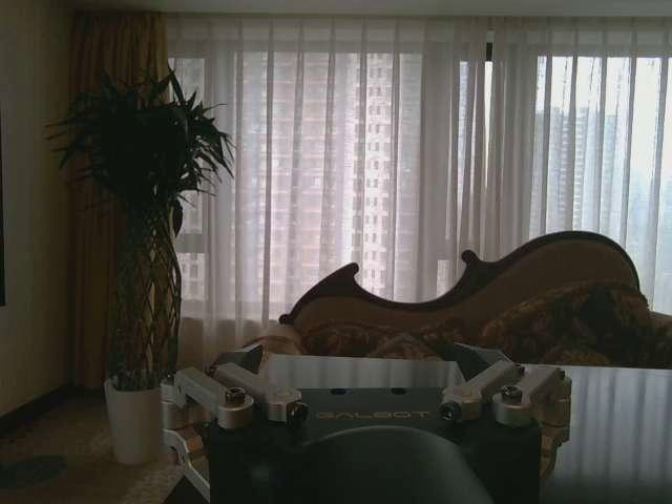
Which one's further back, the point at column 429, row 334 or the point at column 552, row 141?
It's the point at column 552, row 141.
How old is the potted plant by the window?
Can't tell from the photo.
Compared with the sofa @ column 505, row 303, is the point at column 408, row 164 closer to the camera? Yes or no?
no
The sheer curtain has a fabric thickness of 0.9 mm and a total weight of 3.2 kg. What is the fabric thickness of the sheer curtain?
The sheer curtain's fabric is 0.9 mm thick.
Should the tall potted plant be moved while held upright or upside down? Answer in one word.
Upright
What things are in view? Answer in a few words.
Plant, pot, curtains, window, sofa, table, gripper, buildings
Judge whether the point at column 236, row 104 lies more than 420 cm away from the camera. Yes or no?
no
